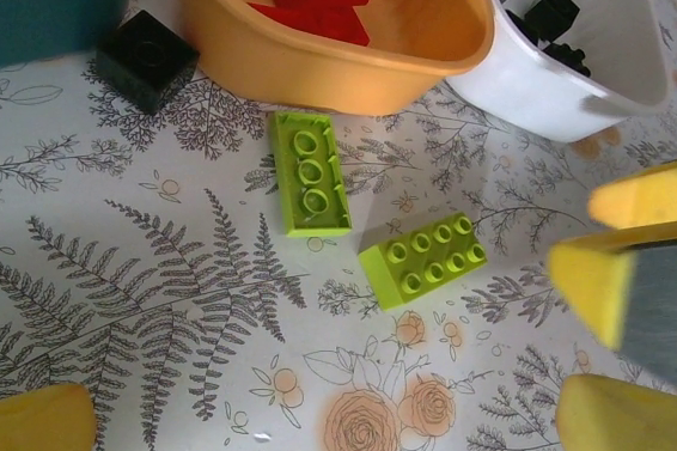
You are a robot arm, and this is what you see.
**With the least rotation, the arm should get the black brick at [145, 59] off the edge of the image. Should the camera yaw right or left?
(A) left
(B) right**
B

**Reading the image line by line, starting at the top like a page of text, which of the black brick at [145, 59] or the two-by-four lime brick at [421, 258] comes earlier?
(A) the two-by-four lime brick
(B) the black brick**
B

**Quick one: tapping the narrow lime brick at [309, 174] to move it nearer the two-by-four lime brick at [421, 258]. left or right side, as seen in the image?
(A) left
(B) right**
A

**A tool is carried from the two-by-four lime brick at [421, 258] straight over to the black brick at [145, 59]. Does it head left or right in the picture?
(A) right
(B) left**
B

**If this photo were flipped upside down, would the narrow lime brick at [309, 174] appear above the two-by-four lime brick at [421, 258]?
(A) no
(B) yes**
A

